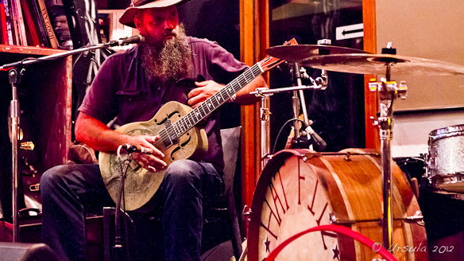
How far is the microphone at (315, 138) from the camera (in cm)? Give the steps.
Opposite edges: (305, 128), (325, 149)
Real size across the view ≈ 13.8 cm
Apparent size = sqrt((325 - 305)^2 + (149 - 128)^2) = 29 px
Focal length ≈ 570 px
Distance from the camera = focal length * real size / apparent size = 570 * 13.8 / 29 = 271.2 cm
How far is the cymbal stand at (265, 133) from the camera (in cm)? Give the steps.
Opposite edges: (259, 87), (265, 165)
Real size across the view ≈ 36.2 cm
Apparent size = sqrt((265 - 259)^2 + (165 - 87)^2) = 78 px
Distance from the camera = focal length * real size / apparent size = 570 * 36.2 / 78 = 264.5 cm
